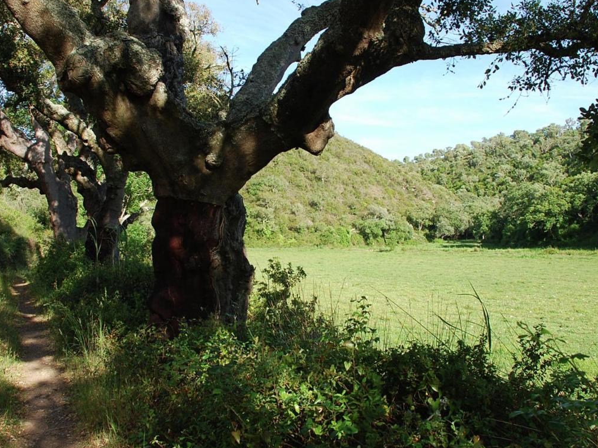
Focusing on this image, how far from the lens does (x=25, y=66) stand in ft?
32.3

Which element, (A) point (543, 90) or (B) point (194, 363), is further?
(A) point (543, 90)

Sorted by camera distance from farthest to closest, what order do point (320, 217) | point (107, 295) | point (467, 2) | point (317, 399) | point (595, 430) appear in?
point (320, 217)
point (107, 295)
point (467, 2)
point (317, 399)
point (595, 430)

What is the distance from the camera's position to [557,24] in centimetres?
543

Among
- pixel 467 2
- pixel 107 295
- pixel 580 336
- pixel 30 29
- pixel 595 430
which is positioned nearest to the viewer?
pixel 595 430

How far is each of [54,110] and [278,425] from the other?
9.53 metres

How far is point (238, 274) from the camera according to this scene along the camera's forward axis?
6.57m

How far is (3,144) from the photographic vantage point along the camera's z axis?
1339 centimetres

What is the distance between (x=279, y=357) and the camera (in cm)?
359

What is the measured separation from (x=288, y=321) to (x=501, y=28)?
177 inches

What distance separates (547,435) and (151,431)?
8.66ft

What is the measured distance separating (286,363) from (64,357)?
146 inches

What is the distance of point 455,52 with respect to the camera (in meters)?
5.57

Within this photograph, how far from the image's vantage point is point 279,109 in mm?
4423

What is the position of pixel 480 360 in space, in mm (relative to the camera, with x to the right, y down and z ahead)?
(1312, 986, 3357)

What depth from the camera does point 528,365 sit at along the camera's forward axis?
3.27 metres

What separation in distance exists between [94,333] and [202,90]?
7.75 metres

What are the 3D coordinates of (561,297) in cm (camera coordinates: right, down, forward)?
(1244, 348, 2204)

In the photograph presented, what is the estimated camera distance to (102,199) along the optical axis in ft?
41.2

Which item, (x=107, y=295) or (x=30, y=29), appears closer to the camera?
(x=30, y=29)

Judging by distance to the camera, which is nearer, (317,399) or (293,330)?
(317,399)

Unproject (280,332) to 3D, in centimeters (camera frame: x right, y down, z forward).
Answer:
(-20, 120, 507)

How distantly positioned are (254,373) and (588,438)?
6.66ft
